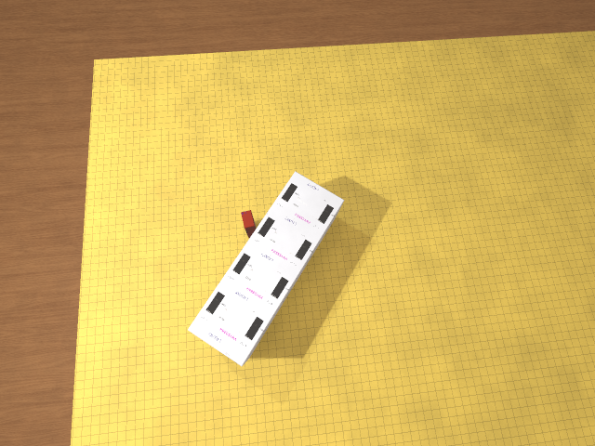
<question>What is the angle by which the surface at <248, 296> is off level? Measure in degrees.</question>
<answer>0</answer>
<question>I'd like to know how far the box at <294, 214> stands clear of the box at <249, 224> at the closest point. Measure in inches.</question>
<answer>0.4</answer>
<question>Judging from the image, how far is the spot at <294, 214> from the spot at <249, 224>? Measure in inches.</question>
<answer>2.6</answer>
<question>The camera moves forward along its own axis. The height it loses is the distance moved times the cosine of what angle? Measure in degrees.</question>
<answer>16</answer>
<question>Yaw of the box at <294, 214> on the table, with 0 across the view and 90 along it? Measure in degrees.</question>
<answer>58</answer>
